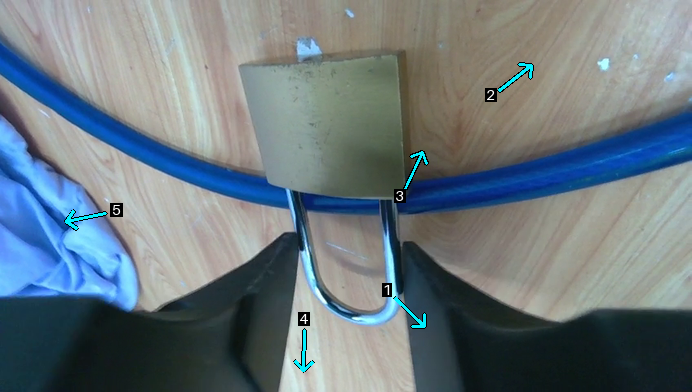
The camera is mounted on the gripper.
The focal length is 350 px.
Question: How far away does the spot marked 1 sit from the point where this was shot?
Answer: ~3.8in

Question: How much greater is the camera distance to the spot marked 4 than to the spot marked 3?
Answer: ~6.5in

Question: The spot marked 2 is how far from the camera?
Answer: ~3.7in

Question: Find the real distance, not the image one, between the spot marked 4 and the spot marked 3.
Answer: ~9.3in

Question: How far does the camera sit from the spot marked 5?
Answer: ~10.4in

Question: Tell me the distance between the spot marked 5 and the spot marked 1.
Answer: ~11.4in

